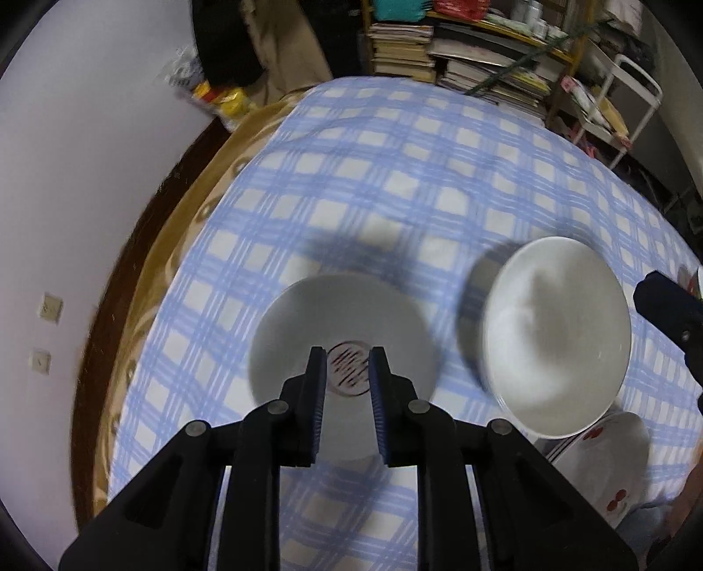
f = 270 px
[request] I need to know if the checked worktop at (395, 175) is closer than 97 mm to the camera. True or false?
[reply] false
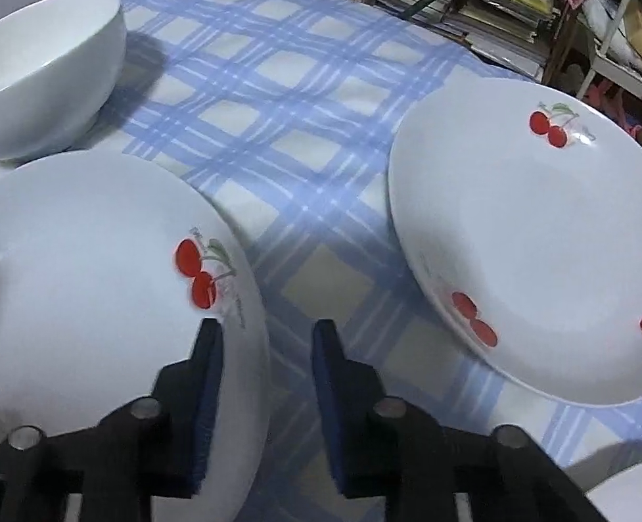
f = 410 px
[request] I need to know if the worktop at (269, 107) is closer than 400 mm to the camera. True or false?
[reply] true
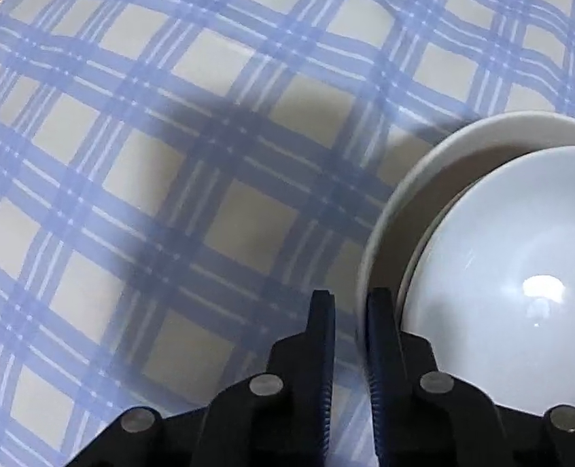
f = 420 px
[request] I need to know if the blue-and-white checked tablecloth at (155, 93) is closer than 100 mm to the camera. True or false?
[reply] false
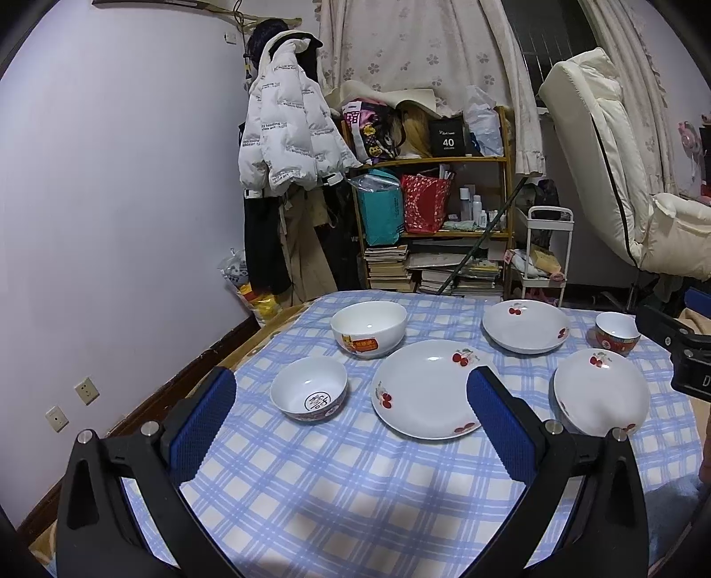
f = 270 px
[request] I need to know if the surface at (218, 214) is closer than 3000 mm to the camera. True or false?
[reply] true
